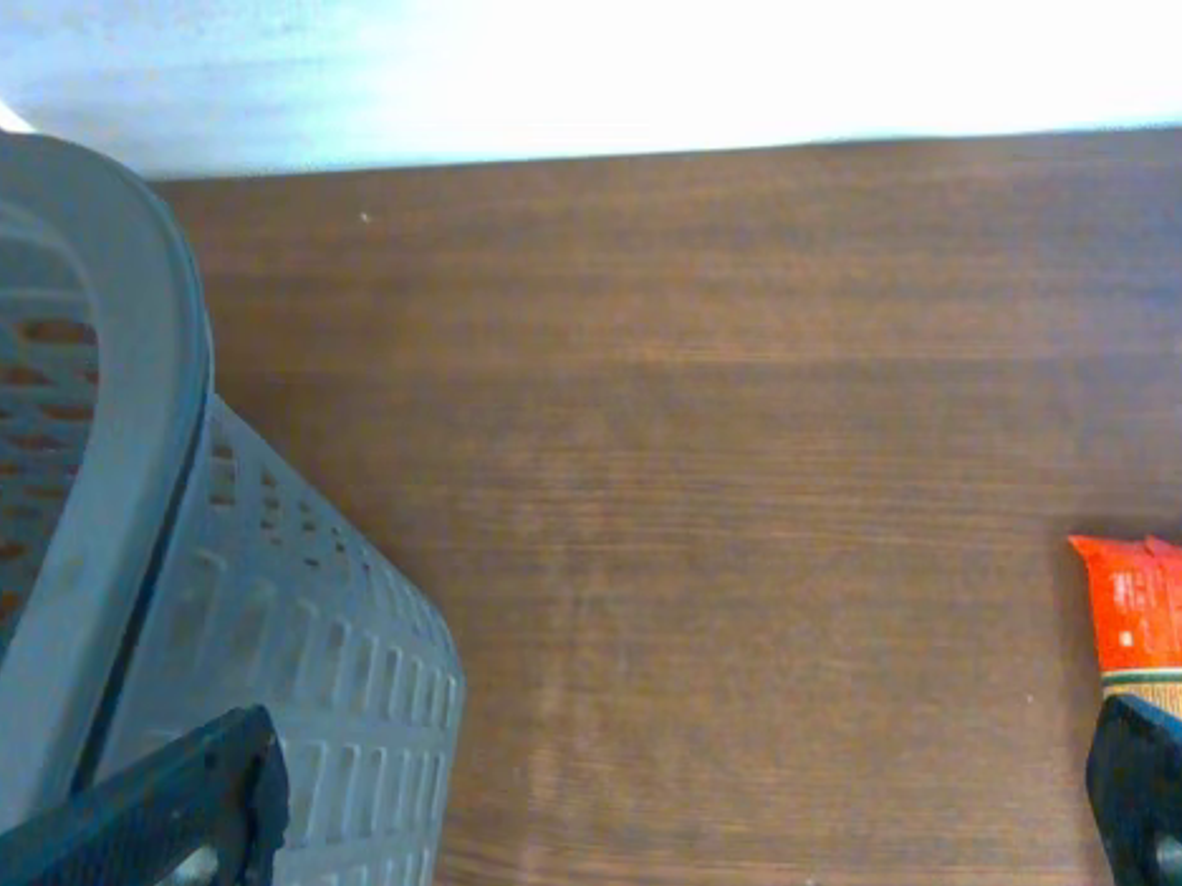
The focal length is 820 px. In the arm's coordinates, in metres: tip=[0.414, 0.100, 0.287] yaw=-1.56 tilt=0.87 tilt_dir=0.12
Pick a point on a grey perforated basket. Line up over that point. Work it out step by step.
Grey perforated basket: pixel (137, 589)
Going straight down, the gripper lands at: (775, 795)
Error right in the image ≈ -0.099 m
Error up in the image ≈ 0.027 m
Image right, in the arm's axes = (cos(yaw), sin(yaw)) = (cos(-1.56), sin(-1.56)) = (0.011, -1.000)
Image up, in the arm's axes = (-sin(yaw), cos(yaw)) = (1.000, 0.011)
Move = error right * image right + error up * image up = -0.099 * (0.011, -1.000) + 0.027 * (1.000, 0.011) = (0.026, 0.099) m
Target = tip + move = (0.414, 0.100) + (0.026, 0.099) = (0.440, 0.199) m
Length of the move = sqrt(0.026^2 + 0.099^2) = 0.102 m
Already lined up (within 0.02 m)? 0.102 >= 0.02, so no
